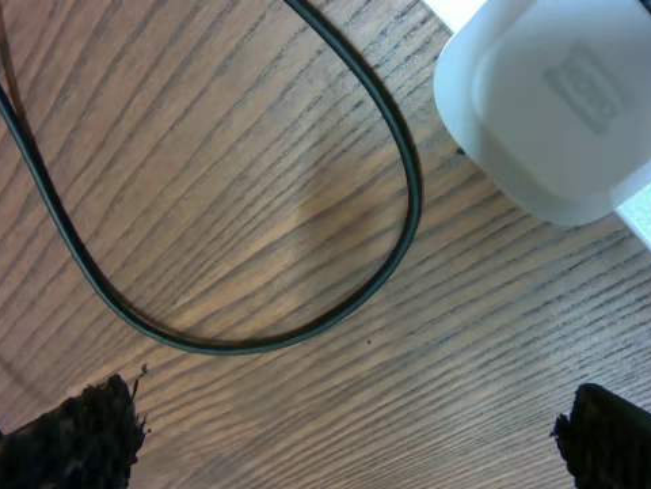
What depth would a depth sensor at the camera report for point (235, 162), in centimetres? Write numbers in words. Seventeen centimetres.
When you look at this picture and think about how far things are from the camera, which would you say is nearer, point (277, 334) or point (568, 80)? Point (568, 80).
Depth reading at point (446, 106), in centimetres? Write numbers in words. Nine centimetres.
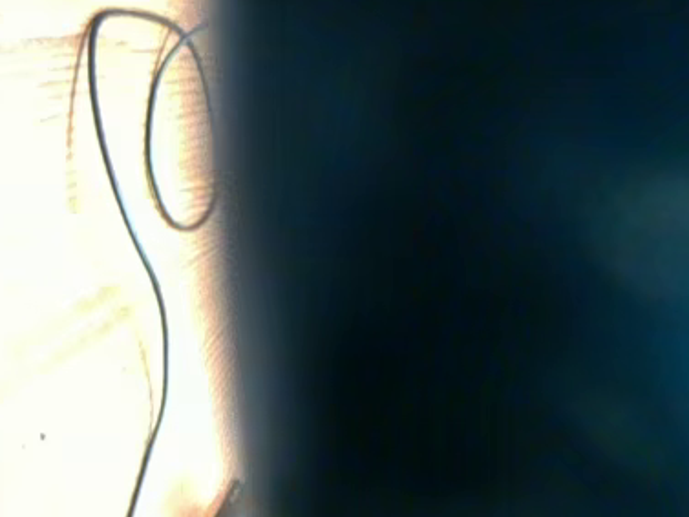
What depth would a depth sensor at the camera report for point (70, 218), in centimetres? Write numbers in words. Forty-one centimetres.
When you look at this picture and think about how far things are from the camera, which would you say is nearer, point (180, 61) or point (116, 59)? Point (116, 59).
Depth reading at point (198, 242), in centimetres? Write numbers in words. Sixty centimetres.
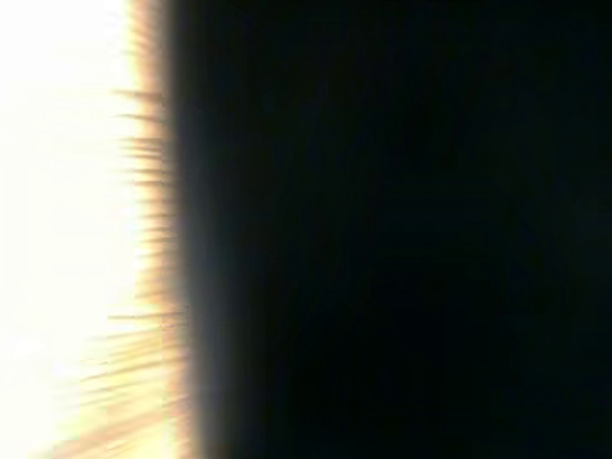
What depth would a depth sensor at the camera report for point (96, 318), in centimetres? Write numbers in words. Twenty-eight centimetres.
Depth reading at point (98, 159), in centimetres? Write numbers in words. Twenty-six centimetres.
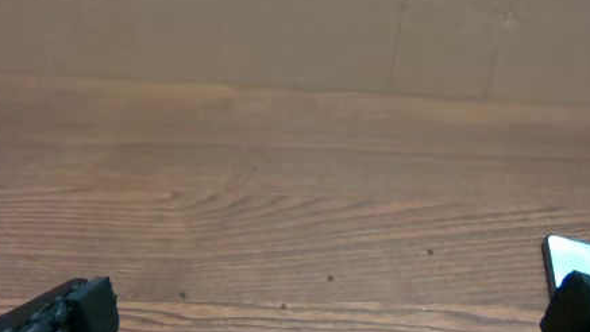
What depth would a depth sensor at the camera report for point (504, 285), in centimetres? Write numbers in words. Thirty-three centimetres.
Depth reading at point (220, 240), in centimetres? Write numbers in words. Thirty-five centimetres.
